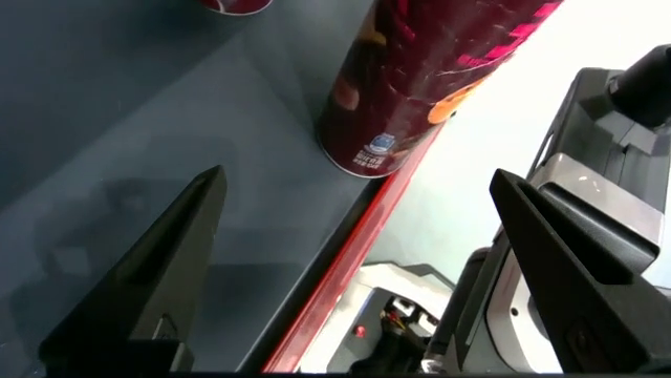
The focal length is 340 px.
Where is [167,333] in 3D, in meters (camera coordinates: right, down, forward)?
(-0.041, 0.033, 0.083)

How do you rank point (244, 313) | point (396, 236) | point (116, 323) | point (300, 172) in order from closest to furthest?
point (116, 323)
point (244, 313)
point (300, 172)
point (396, 236)

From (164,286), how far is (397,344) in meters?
1.009

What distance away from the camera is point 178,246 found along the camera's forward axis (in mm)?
89

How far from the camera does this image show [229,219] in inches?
7.48

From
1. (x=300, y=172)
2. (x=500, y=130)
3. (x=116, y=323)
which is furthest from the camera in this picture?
(x=500, y=130)

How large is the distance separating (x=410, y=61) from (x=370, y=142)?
5.8cm

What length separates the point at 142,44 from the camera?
0.215 meters

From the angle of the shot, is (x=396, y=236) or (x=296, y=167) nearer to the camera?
(x=296, y=167)

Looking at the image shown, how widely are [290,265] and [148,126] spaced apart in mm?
115

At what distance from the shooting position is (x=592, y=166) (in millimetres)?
411

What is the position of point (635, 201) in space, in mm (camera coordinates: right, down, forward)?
(350, 5, 397)

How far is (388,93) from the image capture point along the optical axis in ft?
0.512

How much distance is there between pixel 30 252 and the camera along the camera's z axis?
0.160 metres

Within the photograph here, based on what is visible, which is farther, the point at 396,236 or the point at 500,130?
the point at 500,130

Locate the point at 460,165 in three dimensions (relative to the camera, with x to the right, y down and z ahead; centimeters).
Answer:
(54.2, -13.4, 147.9)

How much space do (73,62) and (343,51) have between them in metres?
0.172

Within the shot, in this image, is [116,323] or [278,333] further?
[278,333]

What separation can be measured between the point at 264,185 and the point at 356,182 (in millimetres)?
58

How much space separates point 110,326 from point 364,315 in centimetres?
95.4

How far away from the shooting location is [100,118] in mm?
191

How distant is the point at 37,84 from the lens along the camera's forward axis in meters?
0.188

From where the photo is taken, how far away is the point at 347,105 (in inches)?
7.09
